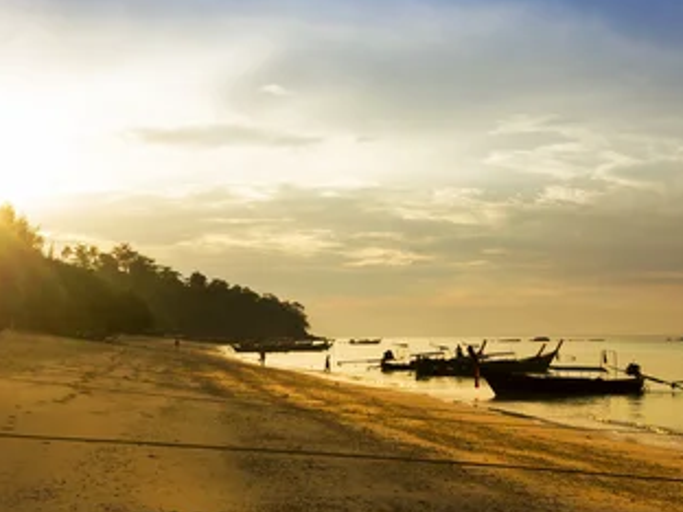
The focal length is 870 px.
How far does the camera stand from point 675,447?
1187 inches

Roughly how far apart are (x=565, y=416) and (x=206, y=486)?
35899 millimetres

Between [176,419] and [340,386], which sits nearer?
[176,419]

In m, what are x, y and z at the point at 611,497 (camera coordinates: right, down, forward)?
(4.41, 3.92, 14.17)

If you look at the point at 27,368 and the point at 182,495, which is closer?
the point at 182,495

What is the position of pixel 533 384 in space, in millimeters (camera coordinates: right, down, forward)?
(12541, 8327, 56675)

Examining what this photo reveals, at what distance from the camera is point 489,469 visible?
16275 mm

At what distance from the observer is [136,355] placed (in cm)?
5884

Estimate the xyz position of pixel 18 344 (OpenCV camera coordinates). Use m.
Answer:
(-15.82, 4.31, 43.53)

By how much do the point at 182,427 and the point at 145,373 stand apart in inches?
855

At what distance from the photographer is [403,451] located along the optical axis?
1798 centimetres

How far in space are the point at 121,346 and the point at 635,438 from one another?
48748 mm

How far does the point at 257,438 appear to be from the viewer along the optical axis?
59.2ft

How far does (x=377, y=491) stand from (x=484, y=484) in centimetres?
229

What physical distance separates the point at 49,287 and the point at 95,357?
33.2 m

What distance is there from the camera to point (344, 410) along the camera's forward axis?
29.7 metres

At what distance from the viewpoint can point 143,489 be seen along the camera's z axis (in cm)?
1129

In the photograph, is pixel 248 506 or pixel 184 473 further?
pixel 184 473

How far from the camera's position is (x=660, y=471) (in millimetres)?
19289

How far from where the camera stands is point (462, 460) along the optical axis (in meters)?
17.2

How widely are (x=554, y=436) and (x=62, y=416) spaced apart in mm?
16388

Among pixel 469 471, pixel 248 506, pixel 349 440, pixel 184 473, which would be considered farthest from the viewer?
pixel 349 440

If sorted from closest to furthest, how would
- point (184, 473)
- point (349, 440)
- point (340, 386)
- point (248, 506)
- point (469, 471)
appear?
point (248, 506), point (184, 473), point (469, 471), point (349, 440), point (340, 386)
